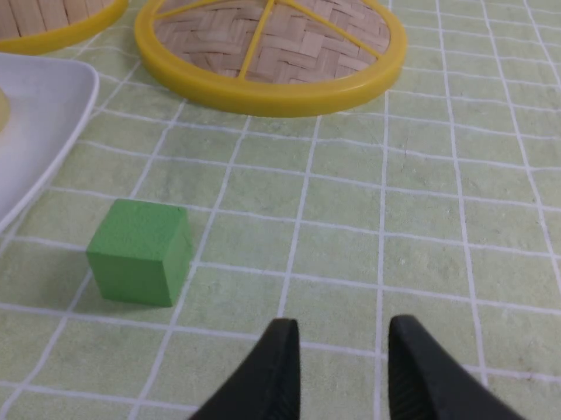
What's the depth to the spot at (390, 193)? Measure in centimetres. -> 32.1 cm.
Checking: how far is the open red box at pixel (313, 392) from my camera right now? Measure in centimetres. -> I can't tell, because I don't see any open red box.
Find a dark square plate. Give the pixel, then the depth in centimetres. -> I can't see the dark square plate here.
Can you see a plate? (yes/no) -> Yes.
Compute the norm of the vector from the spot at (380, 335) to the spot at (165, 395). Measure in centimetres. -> 9.9 cm.
